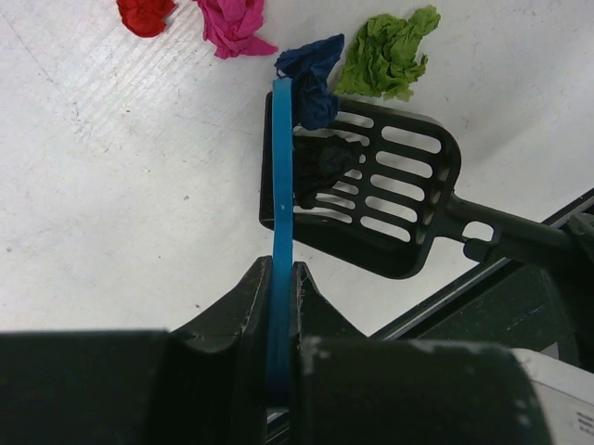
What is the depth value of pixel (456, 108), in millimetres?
238 millimetres
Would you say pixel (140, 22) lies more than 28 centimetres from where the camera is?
no
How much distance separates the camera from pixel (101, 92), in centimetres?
20.2 centimetres
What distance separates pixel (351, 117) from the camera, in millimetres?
220 millimetres
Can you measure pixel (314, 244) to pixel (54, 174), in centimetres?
16.7 centimetres
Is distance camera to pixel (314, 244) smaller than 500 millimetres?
yes
